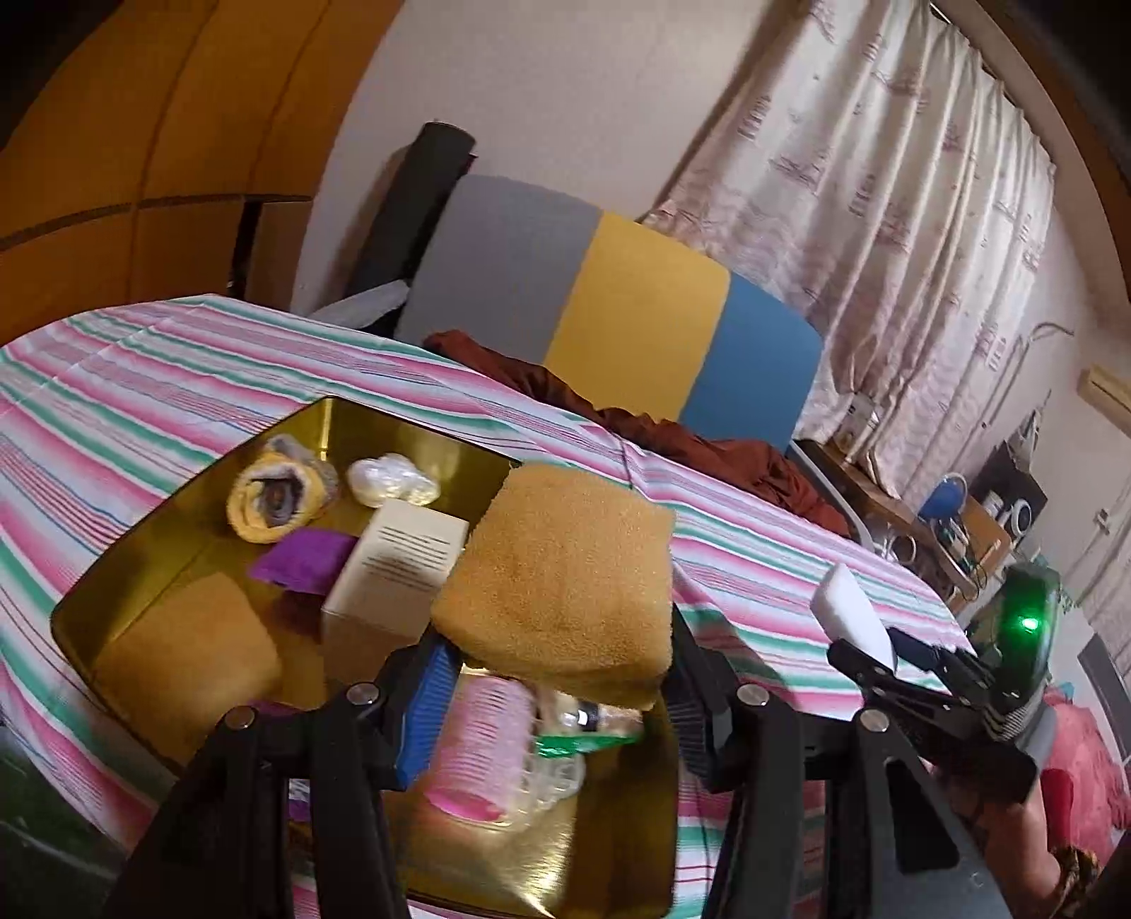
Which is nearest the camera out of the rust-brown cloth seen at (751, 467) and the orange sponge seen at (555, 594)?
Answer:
The orange sponge.
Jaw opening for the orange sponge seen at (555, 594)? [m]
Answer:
Roughly 0.06 meters.
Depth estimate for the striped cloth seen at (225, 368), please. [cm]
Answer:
Roughly 36 centimeters.
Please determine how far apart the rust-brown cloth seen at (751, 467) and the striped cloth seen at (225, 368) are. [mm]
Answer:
Roughly 832 millimeters.
